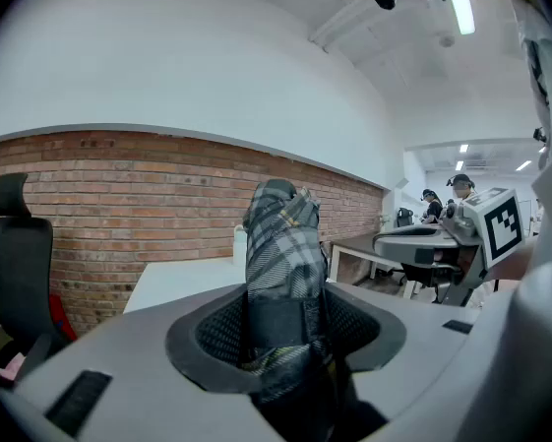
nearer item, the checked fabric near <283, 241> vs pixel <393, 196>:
checked fabric near <283, 241>
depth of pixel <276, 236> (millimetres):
97
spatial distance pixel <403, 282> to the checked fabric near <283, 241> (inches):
110
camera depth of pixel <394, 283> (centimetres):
191
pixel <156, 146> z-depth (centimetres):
68
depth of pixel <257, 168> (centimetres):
102
